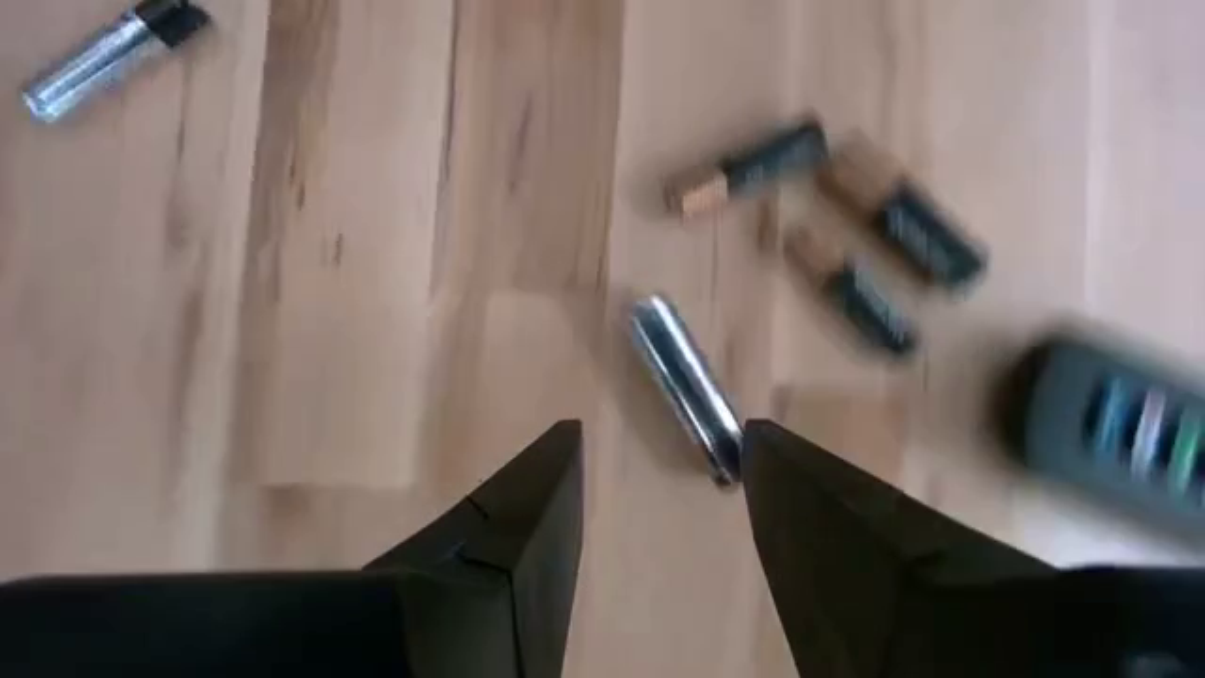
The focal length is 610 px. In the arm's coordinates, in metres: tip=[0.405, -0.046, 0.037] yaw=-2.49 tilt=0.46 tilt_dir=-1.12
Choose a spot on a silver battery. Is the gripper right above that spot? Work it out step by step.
Silver battery: at (682, 388)
Where the gripper would land: (636, 429)
Error right in the picture ≈ 0.011 m
Error up in the picture ≈ 0.009 m
Picture right, in the arm's axes = (cos(yaw), sin(yaw)) = (cos(-2.49), sin(-2.49)) = (-0.795, -0.606)
Picture up, in the arm's axes = (-sin(yaw), cos(yaw)) = (0.606, -0.795)
Move = error right × picture right + error up × picture up = 0.011 × (-0.795, -0.606) + 0.009 × (0.606, -0.795) = (-0.003, -0.014) m
Goal = tip + move = (0.405, -0.046) + (-0.003, -0.014) = (0.402, -0.060) m
Length of the move = √((-0.003)² + (-0.014)²) = 0.014 m
Lined up (within 0.02 m)? 0.014 < 0.02, so yes
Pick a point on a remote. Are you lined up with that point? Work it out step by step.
Remote: at (1111, 424)
Where the gripper would land: (636, 429)
Error right in the picture ≈ 0.115 m
Error up in the picture ≈ 0.002 m
Picture right, in the arm's axes = (cos(yaw), sin(yaw)) = (cos(-2.49), sin(-2.49)) = (-0.795, -0.606)
Picture up, in the arm's axes = (-sin(yaw), cos(yaw)) = (0.606, -0.795)
Move = error right × picture right + error up × picture up = 0.115 × (-0.795, -0.606) + 0.002 × (0.606, -0.795) = (-0.090, -0.071) m
Goal = tip + move = (0.405, -0.046) + (-0.090, -0.071) = (0.315, -0.117) m
Length of the move = √((-0.090)² + (-0.071)²) = 0.115 m
Lined up (within 0.02 m)? 0.115 ≥ 0.02, so no
